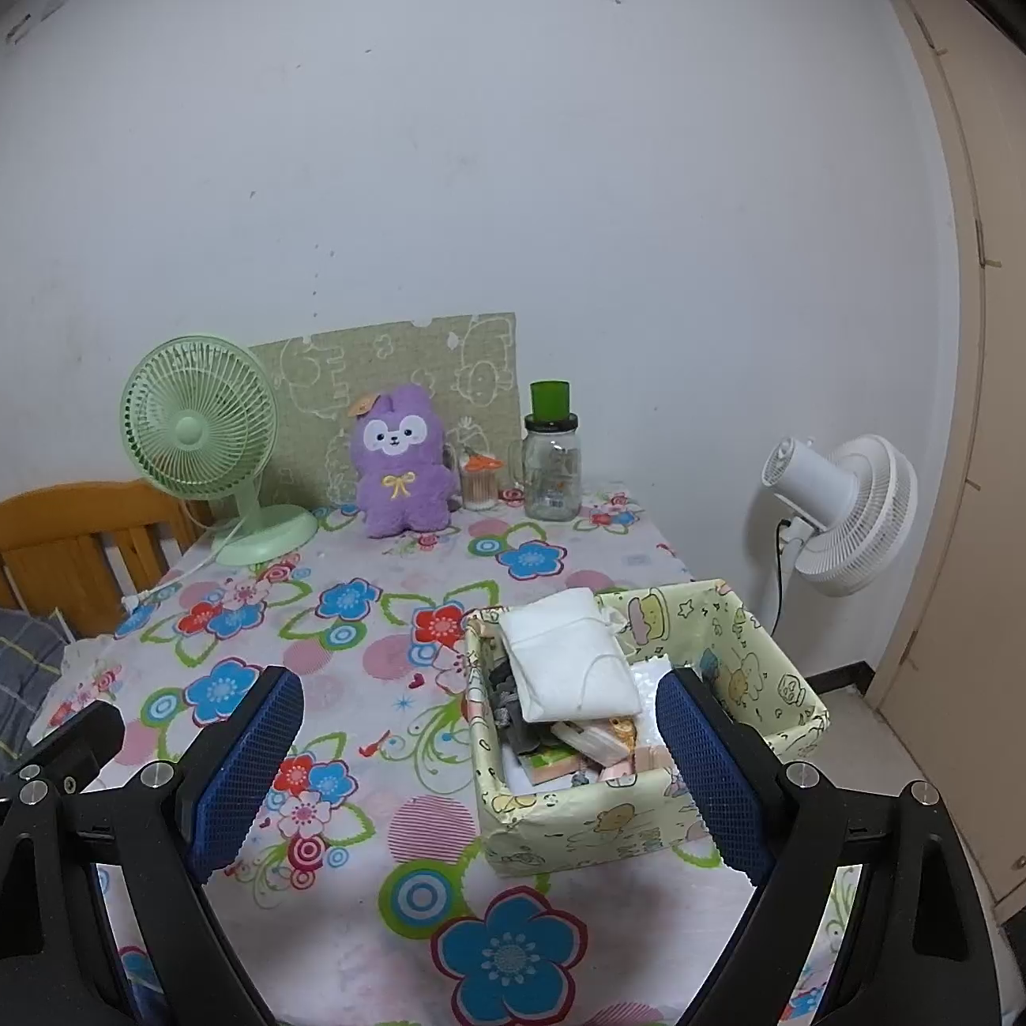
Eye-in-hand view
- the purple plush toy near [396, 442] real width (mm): 124
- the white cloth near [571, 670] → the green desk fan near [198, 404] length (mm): 505
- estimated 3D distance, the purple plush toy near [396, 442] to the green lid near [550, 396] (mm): 218
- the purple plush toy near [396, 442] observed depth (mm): 656
